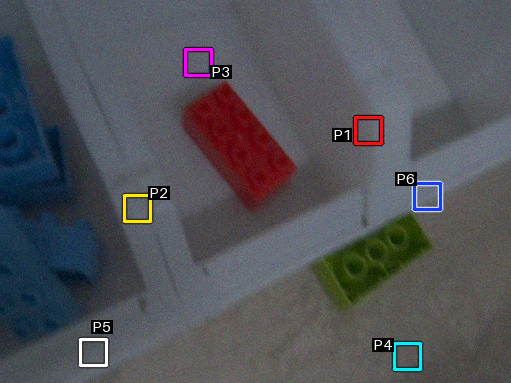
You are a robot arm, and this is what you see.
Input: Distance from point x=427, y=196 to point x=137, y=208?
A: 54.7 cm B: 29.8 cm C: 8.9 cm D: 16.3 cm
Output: D: 16.3 cm
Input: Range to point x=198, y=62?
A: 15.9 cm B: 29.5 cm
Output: B: 29.5 cm
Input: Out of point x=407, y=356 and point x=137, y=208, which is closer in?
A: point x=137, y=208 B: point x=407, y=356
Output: A: point x=137, y=208
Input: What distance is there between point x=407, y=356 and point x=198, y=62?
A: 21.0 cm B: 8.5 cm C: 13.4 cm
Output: A: 21.0 cm
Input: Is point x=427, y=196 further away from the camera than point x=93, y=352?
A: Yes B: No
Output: A: Yes
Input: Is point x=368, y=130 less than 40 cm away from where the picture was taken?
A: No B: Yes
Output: B: Yes
